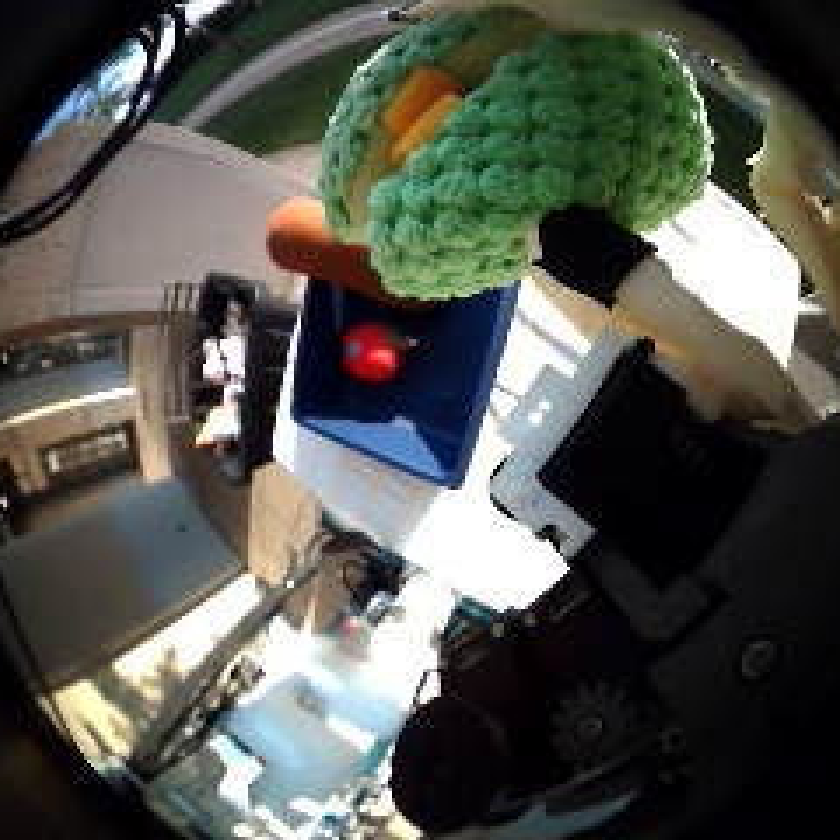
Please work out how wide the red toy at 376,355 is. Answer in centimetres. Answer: I'd say 7.2 cm.
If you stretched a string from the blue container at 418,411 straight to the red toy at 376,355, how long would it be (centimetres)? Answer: Roughly 10.3 cm in a straight line.
